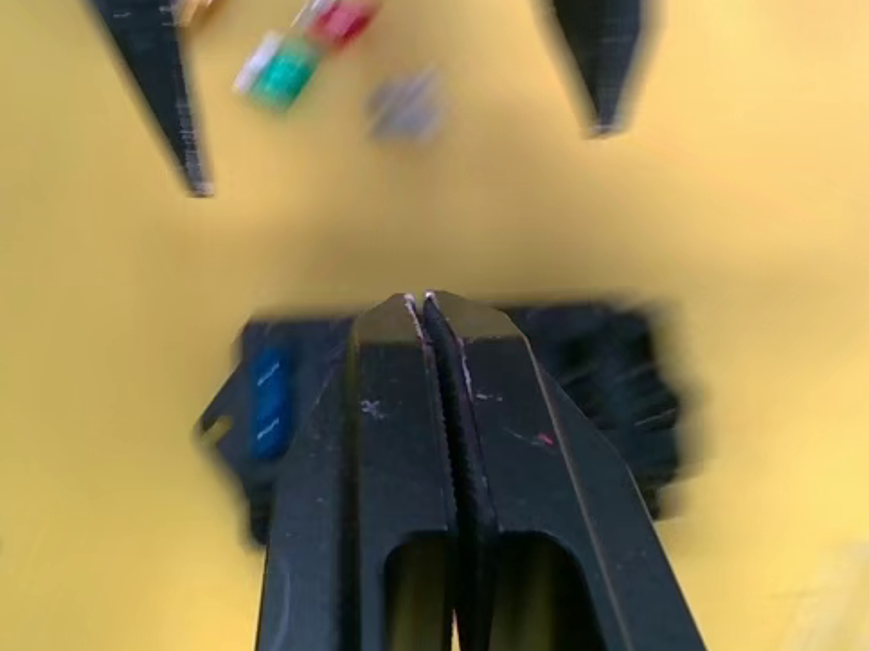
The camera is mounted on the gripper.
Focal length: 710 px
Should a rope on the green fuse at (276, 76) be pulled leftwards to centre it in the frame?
no

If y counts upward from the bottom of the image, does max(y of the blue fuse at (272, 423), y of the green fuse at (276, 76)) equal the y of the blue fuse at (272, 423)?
no

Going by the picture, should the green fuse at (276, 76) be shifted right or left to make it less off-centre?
right

